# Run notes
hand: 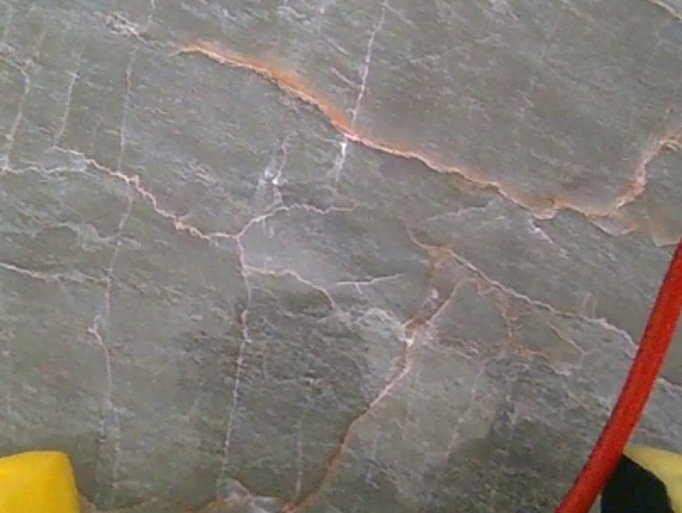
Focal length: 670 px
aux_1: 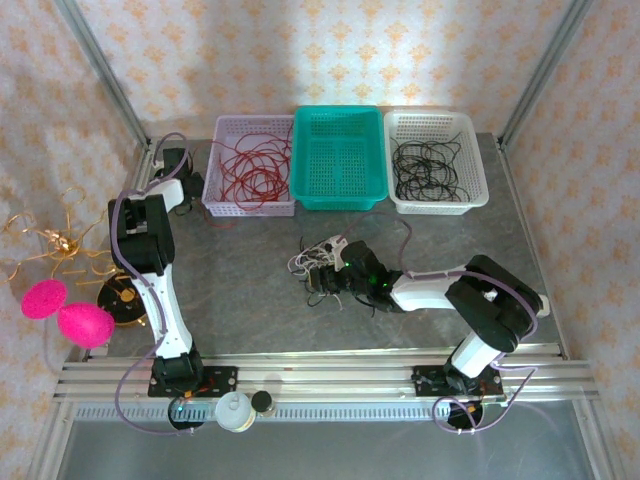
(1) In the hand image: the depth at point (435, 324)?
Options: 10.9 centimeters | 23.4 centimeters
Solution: 10.9 centimeters
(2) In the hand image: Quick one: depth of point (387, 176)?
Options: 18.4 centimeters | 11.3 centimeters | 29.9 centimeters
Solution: 11.3 centimeters
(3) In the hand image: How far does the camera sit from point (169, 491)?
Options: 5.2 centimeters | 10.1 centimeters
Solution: 10.1 centimeters
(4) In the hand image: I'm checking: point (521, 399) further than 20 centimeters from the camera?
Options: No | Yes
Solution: No
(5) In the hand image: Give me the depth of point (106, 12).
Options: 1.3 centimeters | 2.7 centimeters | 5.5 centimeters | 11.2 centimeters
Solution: 11.2 centimeters
